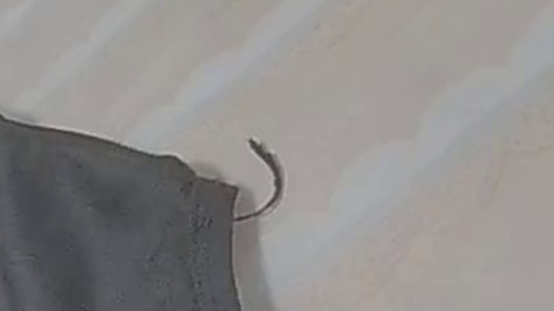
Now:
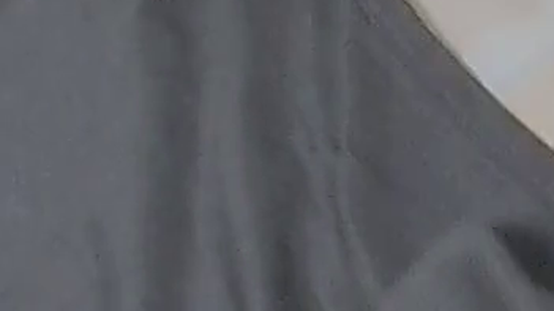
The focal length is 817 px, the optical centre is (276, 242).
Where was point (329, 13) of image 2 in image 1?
out of view
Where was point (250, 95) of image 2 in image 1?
out of view
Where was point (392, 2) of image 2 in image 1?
out of view
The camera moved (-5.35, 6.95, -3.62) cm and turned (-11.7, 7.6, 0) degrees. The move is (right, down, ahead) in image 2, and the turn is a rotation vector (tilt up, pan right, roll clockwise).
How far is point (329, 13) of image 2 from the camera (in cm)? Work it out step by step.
In image 1: out of view, so can't triangulate
Depth by eye ≈ 22.7 cm
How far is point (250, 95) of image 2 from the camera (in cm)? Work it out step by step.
In image 1: out of view, so can't triangulate
Depth by eye ≈ 23.5 cm
